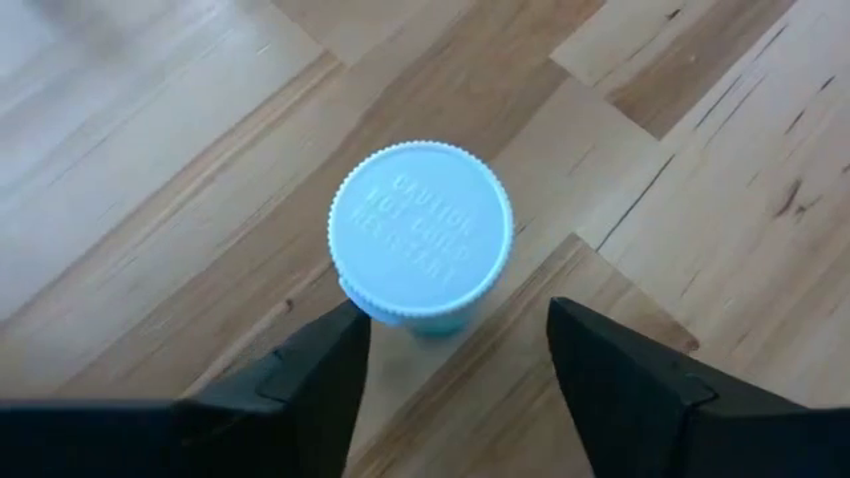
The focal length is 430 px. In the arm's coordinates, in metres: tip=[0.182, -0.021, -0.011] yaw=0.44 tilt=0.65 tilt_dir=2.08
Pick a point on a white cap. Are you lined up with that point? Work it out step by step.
White cap: at (419, 238)
Going straight down, the gripper lands at: (467, 317)
Offset right in the picture ≈ -0.007 m
Offset up in the picture ≈ 0.003 m
Picture right, in the arm's axes = (cos(yaw), sin(yaw)) = (cos(0.44), sin(0.44)) = (0.905, 0.426)
Picture up, in the arm's axes = (-sin(yaw), cos(yaw)) = (-0.426, 0.905)
Move = offset right × picture right + offset up × picture up = -0.007 × (0.905, 0.426) + 0.003 × (-0.426, 0.905) = (-0.008, 0.000) m
New position = tip + move = (0.182, -0.021) + (-0.008, 0.000) = (0.174, -0.021) m
Length of the move = √((-0.008)² + 0.000²) = 0.008 m
Lined up (within 0.02 m)? 0.008 < 0.02, so yes
